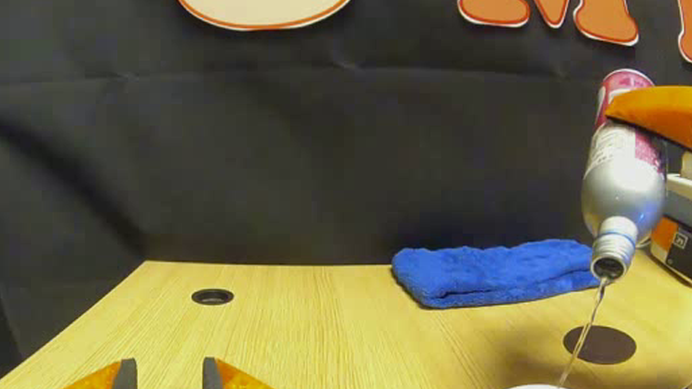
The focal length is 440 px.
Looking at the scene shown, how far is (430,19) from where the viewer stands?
597mm

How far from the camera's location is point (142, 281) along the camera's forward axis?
58.5 cm

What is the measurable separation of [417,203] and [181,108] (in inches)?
15.80

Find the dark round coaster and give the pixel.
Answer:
(600, 345)

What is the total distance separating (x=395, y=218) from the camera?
2.268 feet

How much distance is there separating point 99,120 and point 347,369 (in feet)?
1.75

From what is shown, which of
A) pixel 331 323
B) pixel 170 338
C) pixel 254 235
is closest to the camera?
pixel 170 338

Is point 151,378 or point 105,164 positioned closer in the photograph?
point 151,378

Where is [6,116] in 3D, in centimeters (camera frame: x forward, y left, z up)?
(49.8, 50.6, 14.3)

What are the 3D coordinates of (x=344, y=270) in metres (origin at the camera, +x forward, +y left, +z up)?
(0.706, -0.002, -0.139)

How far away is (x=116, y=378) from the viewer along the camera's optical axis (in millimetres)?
110

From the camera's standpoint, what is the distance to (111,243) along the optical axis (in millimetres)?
635

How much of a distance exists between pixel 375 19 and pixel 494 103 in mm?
227

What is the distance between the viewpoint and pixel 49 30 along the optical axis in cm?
51.1

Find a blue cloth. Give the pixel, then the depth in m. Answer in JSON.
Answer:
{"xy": [491, 272], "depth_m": 0.615}

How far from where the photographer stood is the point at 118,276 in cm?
65.0

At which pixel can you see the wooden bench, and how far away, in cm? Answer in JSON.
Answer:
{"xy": [350, 342], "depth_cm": 45.9}

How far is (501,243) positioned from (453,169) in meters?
0.17

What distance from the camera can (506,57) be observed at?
0.61 meters

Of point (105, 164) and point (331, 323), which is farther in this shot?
point (105, 164)
